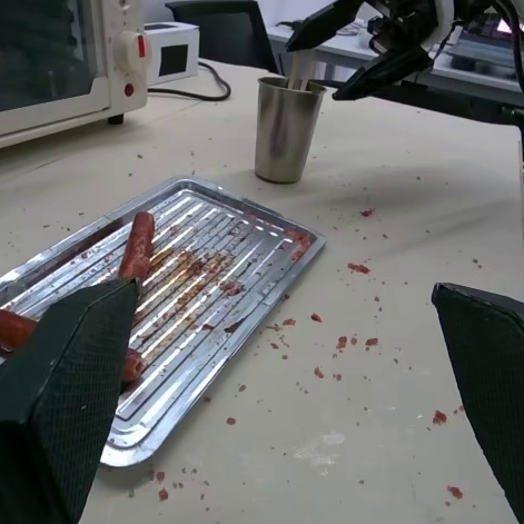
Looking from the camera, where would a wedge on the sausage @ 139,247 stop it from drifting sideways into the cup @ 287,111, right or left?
right
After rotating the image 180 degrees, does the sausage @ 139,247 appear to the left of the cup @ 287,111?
no
